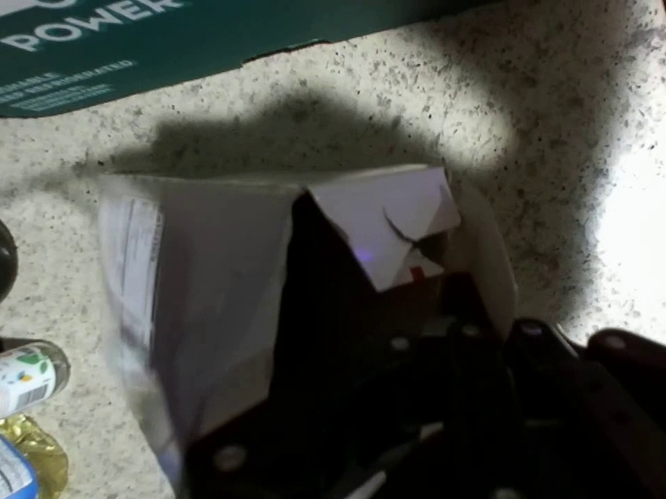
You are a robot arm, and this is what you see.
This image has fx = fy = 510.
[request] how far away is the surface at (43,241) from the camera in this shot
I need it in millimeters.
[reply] 419 millimeters
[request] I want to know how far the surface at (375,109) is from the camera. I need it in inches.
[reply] 13 inches
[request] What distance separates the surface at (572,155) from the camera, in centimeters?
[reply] 30 centimeters
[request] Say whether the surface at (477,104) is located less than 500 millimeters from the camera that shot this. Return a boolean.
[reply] true
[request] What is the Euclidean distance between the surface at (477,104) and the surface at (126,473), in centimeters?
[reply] 38 centimeters
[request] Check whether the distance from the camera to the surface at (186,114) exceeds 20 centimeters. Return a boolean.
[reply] true
